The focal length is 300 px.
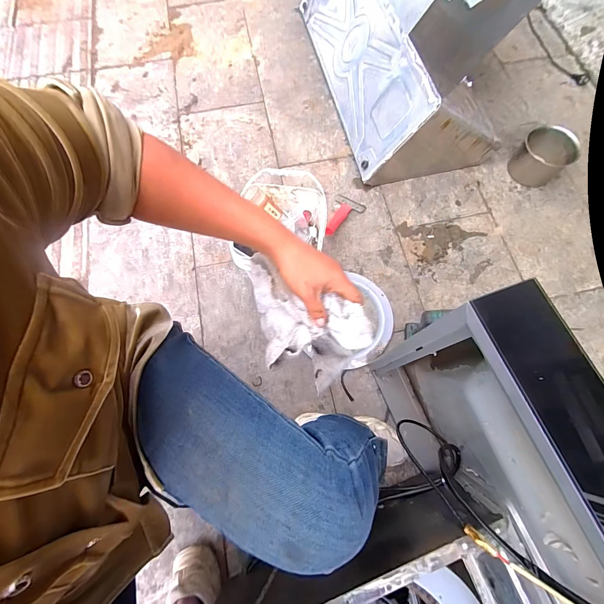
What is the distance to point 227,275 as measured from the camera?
86.0cm

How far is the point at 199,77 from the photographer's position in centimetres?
108.6

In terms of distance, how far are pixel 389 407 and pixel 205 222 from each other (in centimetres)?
63.9

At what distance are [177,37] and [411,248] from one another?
1.204m

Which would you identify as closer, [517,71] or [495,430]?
[495,430]

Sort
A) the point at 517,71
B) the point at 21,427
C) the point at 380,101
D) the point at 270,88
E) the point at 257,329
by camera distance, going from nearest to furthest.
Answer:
the point at 21,427 → the point at 257,329 → the point at 380,101 → the point at 270,88 → the point at 517,71

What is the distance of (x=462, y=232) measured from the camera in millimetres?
929

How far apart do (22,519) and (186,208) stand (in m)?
0.264

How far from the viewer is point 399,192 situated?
3.155 ft

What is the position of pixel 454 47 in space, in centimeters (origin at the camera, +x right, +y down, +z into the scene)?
(45.2, -75.3, 89.6)

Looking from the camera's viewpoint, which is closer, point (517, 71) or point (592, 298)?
point (592, 298)

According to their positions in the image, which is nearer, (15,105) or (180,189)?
(15,105)

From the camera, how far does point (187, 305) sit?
830 mm

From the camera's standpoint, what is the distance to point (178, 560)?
2.015ft

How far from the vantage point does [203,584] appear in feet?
1.919

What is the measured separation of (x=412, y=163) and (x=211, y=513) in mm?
996

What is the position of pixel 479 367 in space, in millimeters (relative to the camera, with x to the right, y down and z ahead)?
(243, 89, 415)

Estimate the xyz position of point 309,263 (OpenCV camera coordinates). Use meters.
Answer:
(0.009, -0.044, 0.350)

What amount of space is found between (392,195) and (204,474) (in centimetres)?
91.6

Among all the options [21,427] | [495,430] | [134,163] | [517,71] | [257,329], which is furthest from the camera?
[517,71]

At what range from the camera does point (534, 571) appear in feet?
1.202

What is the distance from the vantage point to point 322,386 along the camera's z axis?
44.3 centimetres

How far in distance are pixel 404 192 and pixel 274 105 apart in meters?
0.556
